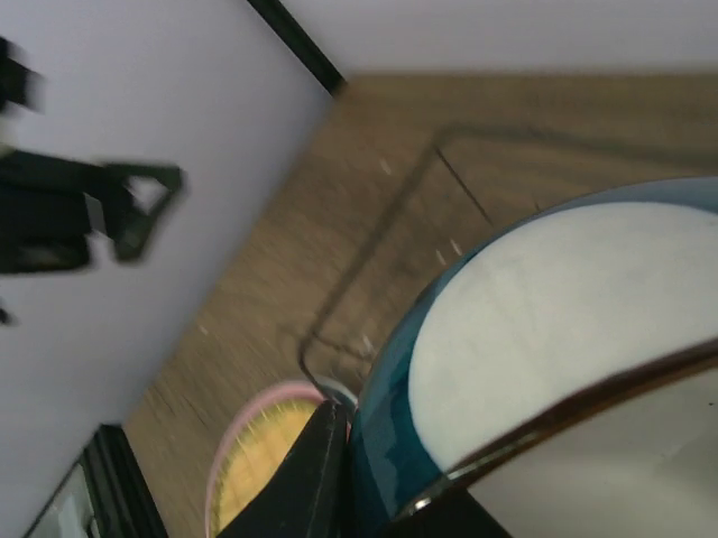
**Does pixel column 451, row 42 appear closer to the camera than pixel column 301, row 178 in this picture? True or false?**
true

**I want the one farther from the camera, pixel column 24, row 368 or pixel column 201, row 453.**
pixel column 24, row 368

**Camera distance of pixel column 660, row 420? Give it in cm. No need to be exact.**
11 cm

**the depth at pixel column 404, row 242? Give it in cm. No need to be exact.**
51 cm

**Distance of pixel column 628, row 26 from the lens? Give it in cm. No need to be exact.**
39 cm

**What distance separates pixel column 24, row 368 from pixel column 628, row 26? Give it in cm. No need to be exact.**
87 cm

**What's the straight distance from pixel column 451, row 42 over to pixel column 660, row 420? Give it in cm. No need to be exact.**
54 cm

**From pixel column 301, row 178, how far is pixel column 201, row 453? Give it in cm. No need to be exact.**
42 cm

